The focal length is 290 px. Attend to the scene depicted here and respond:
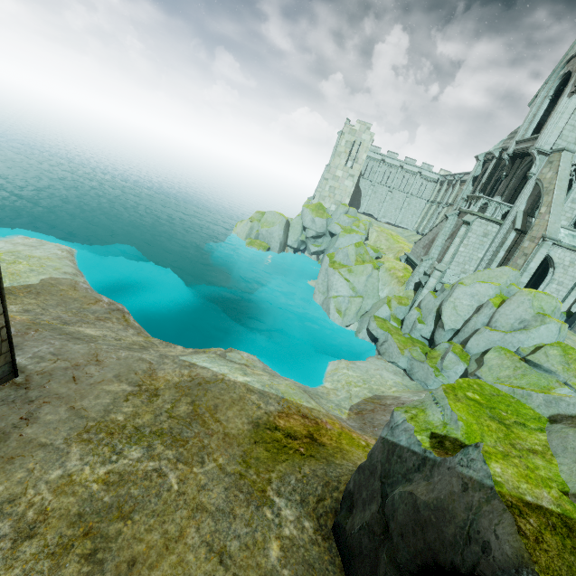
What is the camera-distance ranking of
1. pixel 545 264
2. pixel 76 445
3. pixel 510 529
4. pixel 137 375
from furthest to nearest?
pixel 545 264, pixel 137 375, pixel 76 445, pixel 510 529

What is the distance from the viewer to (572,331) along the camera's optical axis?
22.6 meters

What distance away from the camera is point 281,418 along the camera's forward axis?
32.5ft

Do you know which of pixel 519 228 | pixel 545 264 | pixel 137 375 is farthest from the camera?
pixel 545 264

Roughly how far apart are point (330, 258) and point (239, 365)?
21119 mm

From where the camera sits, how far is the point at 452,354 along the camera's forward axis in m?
18.5

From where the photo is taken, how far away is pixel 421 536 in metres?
4.03

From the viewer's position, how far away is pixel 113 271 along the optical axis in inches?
990

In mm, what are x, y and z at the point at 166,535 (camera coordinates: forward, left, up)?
(6067, 2542, -5204)

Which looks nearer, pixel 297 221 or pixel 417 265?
pixel 417 265

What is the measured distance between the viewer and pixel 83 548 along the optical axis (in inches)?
216

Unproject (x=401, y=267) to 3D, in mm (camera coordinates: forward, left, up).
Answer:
(32018, -12614, 2300)

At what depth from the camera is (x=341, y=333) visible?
27.9 meters

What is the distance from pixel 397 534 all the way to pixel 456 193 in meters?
52.9

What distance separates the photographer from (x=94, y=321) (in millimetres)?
15946

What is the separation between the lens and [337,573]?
6335mm

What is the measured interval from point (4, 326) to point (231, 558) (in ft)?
25.5

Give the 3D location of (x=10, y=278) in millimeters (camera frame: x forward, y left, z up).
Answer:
(17030, 16347, 533)

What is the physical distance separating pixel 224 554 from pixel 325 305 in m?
25.0

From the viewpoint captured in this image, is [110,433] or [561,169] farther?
[561,169]

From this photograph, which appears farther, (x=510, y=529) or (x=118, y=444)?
(x=118, y=444)

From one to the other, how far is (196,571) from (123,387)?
5.52 m

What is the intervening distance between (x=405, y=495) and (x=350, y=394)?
533 inches
